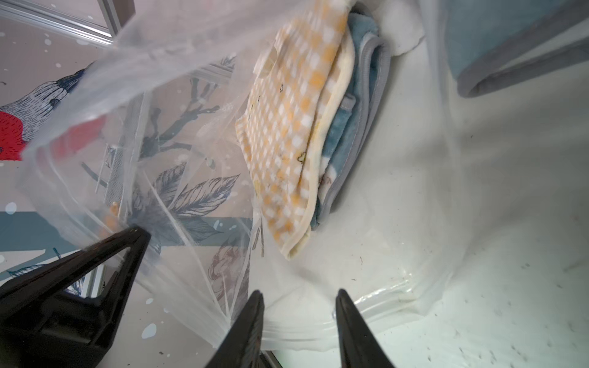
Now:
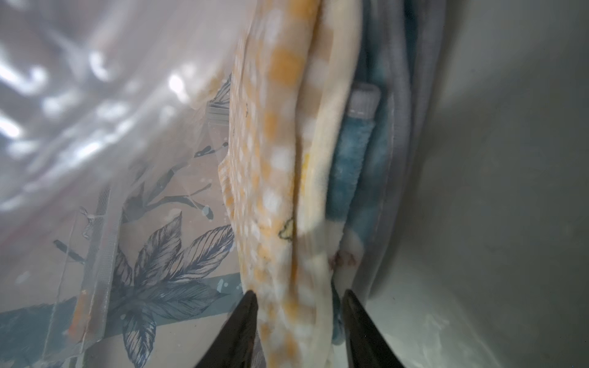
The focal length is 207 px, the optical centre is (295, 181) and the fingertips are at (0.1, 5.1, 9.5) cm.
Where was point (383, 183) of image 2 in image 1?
[351, 143]
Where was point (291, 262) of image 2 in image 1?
[300, 175]
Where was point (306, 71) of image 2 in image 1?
[325, 83]
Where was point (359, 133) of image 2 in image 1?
[344, 116]
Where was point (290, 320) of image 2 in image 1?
[293, 205]
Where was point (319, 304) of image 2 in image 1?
[310, 198]
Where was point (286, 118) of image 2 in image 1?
[313, 103]
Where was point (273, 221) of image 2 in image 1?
[295, 153]
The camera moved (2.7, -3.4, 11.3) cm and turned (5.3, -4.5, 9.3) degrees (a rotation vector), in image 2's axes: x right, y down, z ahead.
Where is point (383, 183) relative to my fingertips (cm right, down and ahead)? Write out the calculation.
Match in image 1: (351, 143)
Lens distortion: small, but non-square pixels can throw off triangulation
Depth by eye ≈ 10.8 cm
Right of the camera = (x − centre x) × depth / focal length = (383 − 295) × 10.8 / 207 = 4.6 cm
Down from the camera = (y − centre y) × depth / focal length = (183 − 181) × 10.8 / 207 = 0.1 cm
From the fingertips = (right, down, depth) − fingertips = (4.6, 0.1, 10.8) − (0.1, 5.1, 9.5) = (4.5, -5.0, 1.3) cm
Between the fingers? no
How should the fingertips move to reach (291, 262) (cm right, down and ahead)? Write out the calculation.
Match in image 1: (300, 175)
Lens distortion: small
Corrected for the turn = (300, 175) rotated by (-5.3, 4.5, -9.3) degrees = (317, 192)
Parallax in y = 192 − 262 = -70 px
Pixels from centre = 192 − 181 = 11 px
Depth = (focal length × move down − pixels from centre × move ahead) / parallax = (207 × (-3.4) − 11 × 11.3) / (-70) = (-703.8 − 124.3) / (-70) = -828.1 / (-70) = 11.8 cm
Right of the camera ≈ -0.2 cm
Down from the camera ≈ 4.3 cm
From the fingertips = (right, down, depth) − fingertips = (-0.2, 4.3, 11.8) − (0.1, 5.1, 9.5) = (-0.3, -0.8, 2.3) cm
Between the fingers? no
